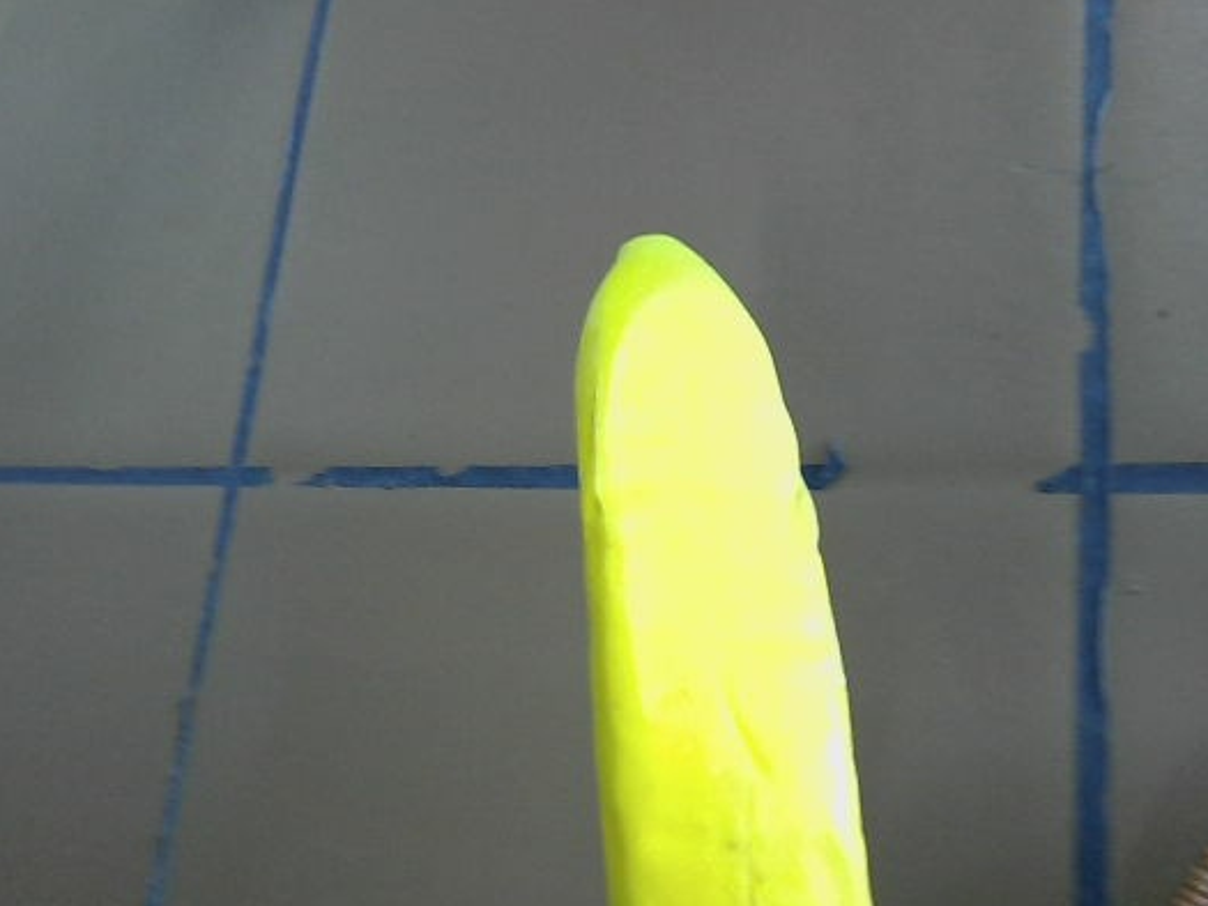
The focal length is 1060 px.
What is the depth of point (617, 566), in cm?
14.6
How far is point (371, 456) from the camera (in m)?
0.499
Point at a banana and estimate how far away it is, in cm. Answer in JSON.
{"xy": [730, 815], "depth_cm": 13.3}
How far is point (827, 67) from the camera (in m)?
0.443
